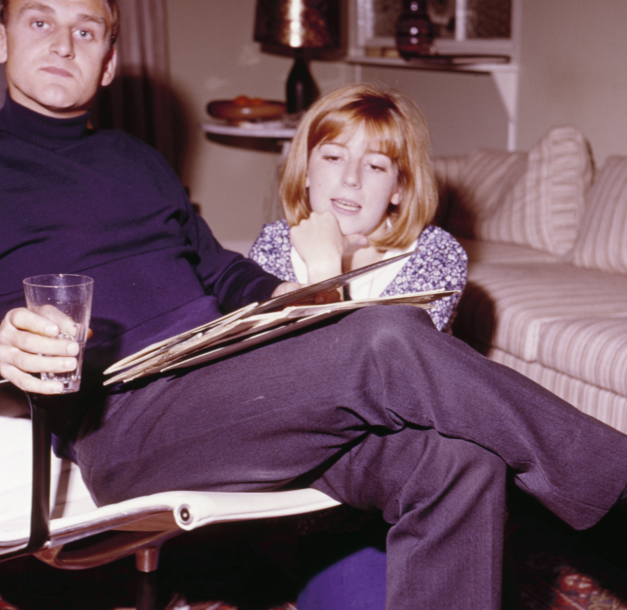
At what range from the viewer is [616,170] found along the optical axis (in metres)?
2.84

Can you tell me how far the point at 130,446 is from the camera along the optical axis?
1.20 m

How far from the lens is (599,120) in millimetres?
3394

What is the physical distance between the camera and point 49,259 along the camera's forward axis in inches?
54.7

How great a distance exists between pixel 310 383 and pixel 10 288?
55 cm

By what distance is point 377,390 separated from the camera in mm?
1074

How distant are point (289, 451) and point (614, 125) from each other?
2.57 metres

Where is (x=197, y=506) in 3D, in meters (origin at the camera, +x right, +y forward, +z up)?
(-0.14, 1.11, -0.24)

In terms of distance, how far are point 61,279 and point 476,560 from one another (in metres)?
0.58

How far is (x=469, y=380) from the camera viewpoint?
1070mm

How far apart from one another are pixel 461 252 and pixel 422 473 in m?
0.71

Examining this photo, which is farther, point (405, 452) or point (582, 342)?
point (582, 342)

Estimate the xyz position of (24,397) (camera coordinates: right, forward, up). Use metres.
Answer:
(-0.45, 1.41, -0.14)

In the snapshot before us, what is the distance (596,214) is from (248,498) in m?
2.00

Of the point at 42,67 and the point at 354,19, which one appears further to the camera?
the point at 354,19

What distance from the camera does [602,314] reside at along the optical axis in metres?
2.32

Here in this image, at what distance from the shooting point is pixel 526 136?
3.75 meters

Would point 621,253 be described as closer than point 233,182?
Yes

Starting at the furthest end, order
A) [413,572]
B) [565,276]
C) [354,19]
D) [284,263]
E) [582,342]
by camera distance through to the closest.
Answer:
1. [354,19]
2. [565,276]
3. [582,342]
4. [284,263]
5. [413,572]

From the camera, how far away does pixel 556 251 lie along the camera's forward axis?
305 centimetres

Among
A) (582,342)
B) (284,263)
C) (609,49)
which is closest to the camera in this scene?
(284,263)

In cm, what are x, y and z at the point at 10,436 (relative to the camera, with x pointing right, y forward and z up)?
(-47, 142, -20)

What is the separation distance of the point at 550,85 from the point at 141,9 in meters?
2.05
